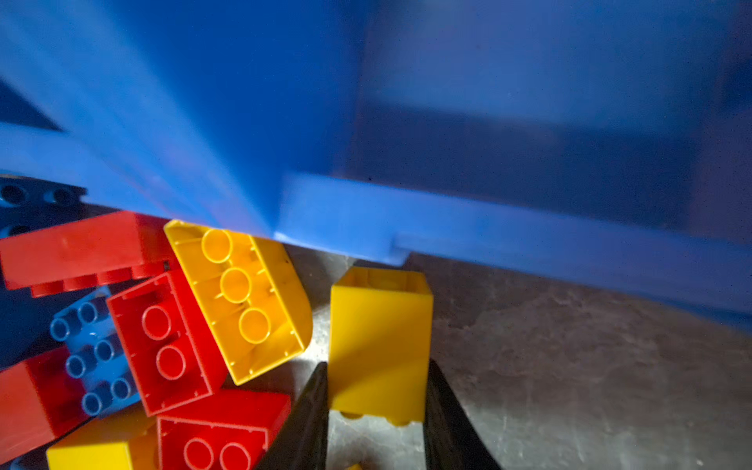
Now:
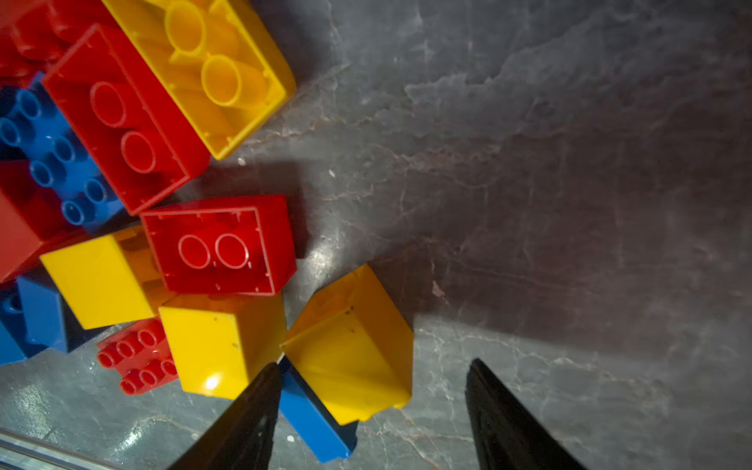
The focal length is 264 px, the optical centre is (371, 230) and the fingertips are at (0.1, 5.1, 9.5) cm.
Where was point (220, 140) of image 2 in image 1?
[243, 370]
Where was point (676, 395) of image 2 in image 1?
out of view
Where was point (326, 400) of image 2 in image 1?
out of view
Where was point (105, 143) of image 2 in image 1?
[144, 352]
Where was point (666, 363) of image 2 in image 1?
out of view
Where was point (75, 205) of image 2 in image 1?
[96, 397]
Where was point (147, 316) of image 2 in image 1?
out of view
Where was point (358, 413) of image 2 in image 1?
out of view
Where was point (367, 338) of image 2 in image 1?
out of view
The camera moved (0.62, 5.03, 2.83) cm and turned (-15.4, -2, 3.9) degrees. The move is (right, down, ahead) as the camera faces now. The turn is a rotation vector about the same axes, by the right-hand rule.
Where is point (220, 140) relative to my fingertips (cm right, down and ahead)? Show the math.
In image 1: (243, 370)
Lens distortion: small, but non-square pixels can throw off triangulation
Estimated depth: about 8.5 cm
Right of the camera: about -4.8 cm
Down from the camera: about -2.7 cm
From the fingertips = (right, down, depth) - fingertips = (-4.8, -2.7, 8.5) - (0.1, 5.1, 9.5) = (-4.9, -7.8, -1.0) cm
Between the fingers? no
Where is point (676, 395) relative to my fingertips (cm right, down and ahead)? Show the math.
In image 1: out of view, so can't triangulate
Estimated depth: about 10.8 cm
Right of the camera: about 12.5 cm
Down from the camera: about 6.3 cm
From the fingertips = (right, down, depth) - fingertips = (12.5, 6.3, 10.8) - (0.1, 5.1, 9.5) = (12.4, 1.2, 1.3) cm
Between the fingers? no
